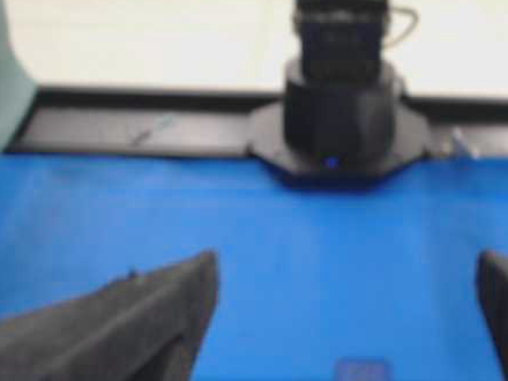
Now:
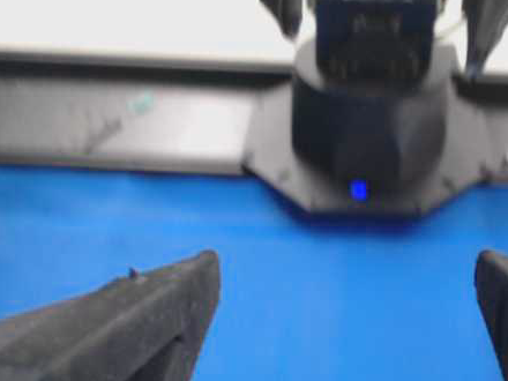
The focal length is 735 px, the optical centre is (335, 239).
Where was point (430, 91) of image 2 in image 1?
[382, 87]
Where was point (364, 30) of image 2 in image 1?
[333, 42]
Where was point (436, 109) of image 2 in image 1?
[388, 102]
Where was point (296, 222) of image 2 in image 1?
[286, 188]
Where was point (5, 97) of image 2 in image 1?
[58, 117]
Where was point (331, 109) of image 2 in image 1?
[311, 101]
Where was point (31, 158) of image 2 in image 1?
[86, 149]
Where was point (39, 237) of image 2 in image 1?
[95, 198]
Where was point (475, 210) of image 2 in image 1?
[419, 177]
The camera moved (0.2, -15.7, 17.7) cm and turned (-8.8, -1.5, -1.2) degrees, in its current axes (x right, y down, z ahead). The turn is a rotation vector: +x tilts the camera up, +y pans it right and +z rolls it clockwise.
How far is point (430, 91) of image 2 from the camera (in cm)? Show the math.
Match in image 1: (382, 87)
Lens distortion: small
With the camera's turn undone = (382, 87) rotated by (8.8, 1.5, 1.2) degrees = (409, -35)
Disparity in y = -35 - 91 = -126 px
Pixels from centre = -35 - 239 = -274 px
Depth = (focal length × move down - pixels from centre × move ahead) / disparity = (735 × (-15.7) - (-274) × 17.7) / (-126) = (-11539.5 - (-4849.8)) / (-126) = -6689.7 / (-126) = 53.1 cm
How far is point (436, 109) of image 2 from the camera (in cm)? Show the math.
Match in image 1: (388, 102)
Lens distortion: small
With the camera's turn undone = (388, 102) rotated by (8.8, 1.5, 1.2) degrees = (414, -18)
Disparity in y = -18 - 109 = -127 px
Pixels from centre = -18 - 239 = -257 px
Depth = (focal length × move down - pixels from centre × move ahead) / disparity = (735 × (-15.7) - (-257) × 17.7) / (-127) = (-11539.5 - (-4548.9)) / (-127) = -6990.6 / (-127) = 55.0 cm
